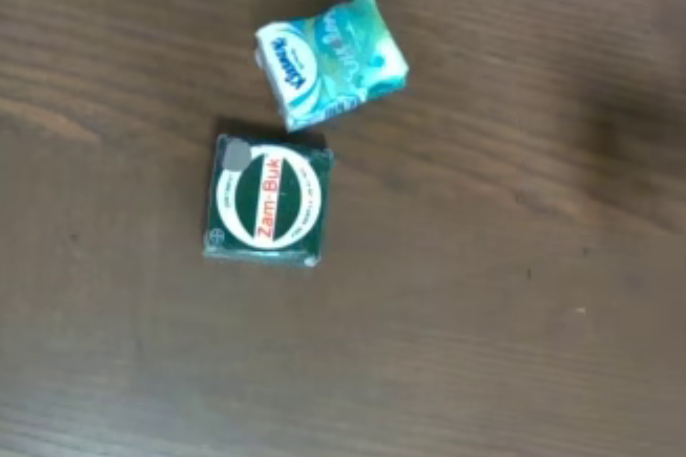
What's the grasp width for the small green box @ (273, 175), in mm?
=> 61 mm.
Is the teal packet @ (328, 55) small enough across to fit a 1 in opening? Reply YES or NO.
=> NO.
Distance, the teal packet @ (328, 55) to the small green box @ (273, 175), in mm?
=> 69 mm.
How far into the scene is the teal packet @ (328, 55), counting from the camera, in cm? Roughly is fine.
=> 36 cm.
